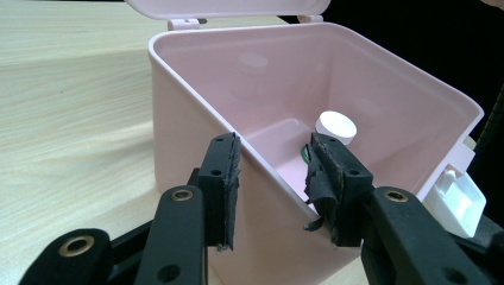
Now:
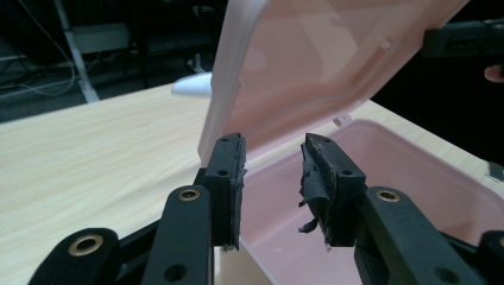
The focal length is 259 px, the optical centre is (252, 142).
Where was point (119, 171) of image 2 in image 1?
[36, 70]
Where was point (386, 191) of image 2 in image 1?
on the gripper
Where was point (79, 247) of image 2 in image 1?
on the gripper
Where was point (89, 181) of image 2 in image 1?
out of view
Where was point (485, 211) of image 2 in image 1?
[450, 119]
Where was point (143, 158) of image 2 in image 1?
[72, 62]
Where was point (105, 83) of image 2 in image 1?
hidden
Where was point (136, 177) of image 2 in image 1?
[59, 79]
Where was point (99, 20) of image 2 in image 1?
out of view
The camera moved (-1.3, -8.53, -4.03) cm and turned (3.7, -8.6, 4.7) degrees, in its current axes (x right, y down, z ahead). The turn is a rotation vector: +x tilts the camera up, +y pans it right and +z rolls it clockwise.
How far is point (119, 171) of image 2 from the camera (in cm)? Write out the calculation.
Same point in image 1: (36, 70)
Lens distortion: small
Corrected for the turn = (36, 70) rotated by (-3.7, 8.6, -4.7) degrees = (93, 108)
Parallax in y = 108 - 171 = -63 px
Pixels from centre = 108 - 142 = -34 px
Depth = (focal length · move down - pixels from centre · move ahead) / parallax = (259 · (-8.53) - (-34) · (-4.03)) / (-63) = (-2209.27 - 137.02) / (-63) = -2346.29 / (-63) = 37.2 cm
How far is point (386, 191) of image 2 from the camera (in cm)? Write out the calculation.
Same point in image 1: it moves with the camera, so can't triangulate
Depth by eye ≈ 7.1 cm
